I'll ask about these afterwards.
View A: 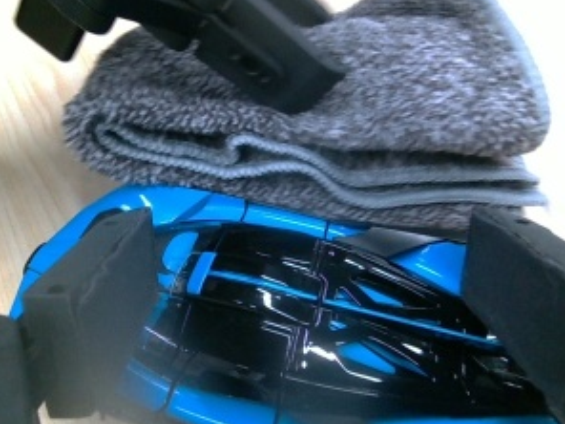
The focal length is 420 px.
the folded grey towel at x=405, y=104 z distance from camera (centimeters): 12
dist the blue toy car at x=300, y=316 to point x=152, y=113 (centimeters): 7
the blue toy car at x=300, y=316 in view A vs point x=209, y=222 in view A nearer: blue toy car at x=300, y=316 in view A
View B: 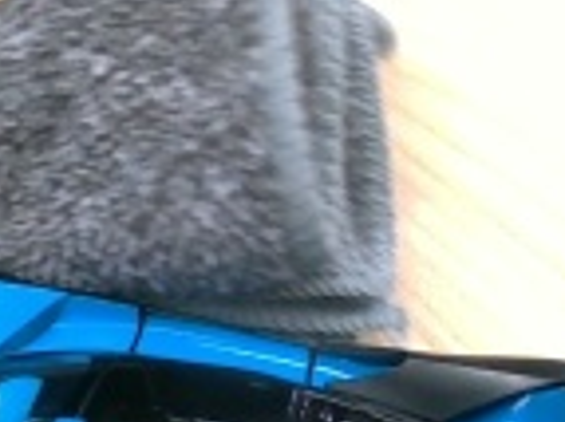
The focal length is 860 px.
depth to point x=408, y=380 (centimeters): 11
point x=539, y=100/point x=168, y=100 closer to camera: point x=168, y=100
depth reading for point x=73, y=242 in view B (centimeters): 12
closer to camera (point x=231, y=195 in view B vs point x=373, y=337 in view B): point x=231, y=195 in view B
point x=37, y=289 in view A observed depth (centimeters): 6
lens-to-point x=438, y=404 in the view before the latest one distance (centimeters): 9
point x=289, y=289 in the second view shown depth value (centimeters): 12
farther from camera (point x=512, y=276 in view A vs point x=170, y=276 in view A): point x=170, y=276 in view A
